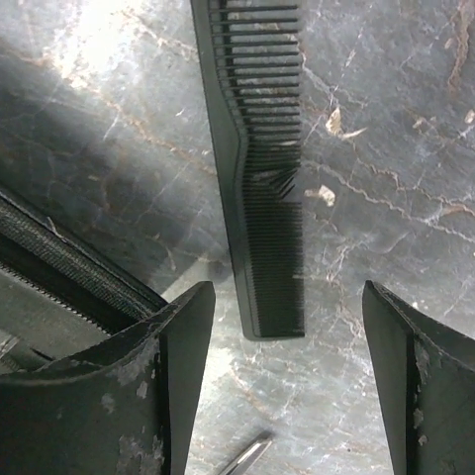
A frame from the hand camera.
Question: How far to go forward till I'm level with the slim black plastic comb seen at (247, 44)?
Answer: 32 mm

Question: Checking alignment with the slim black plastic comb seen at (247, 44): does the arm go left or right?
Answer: left

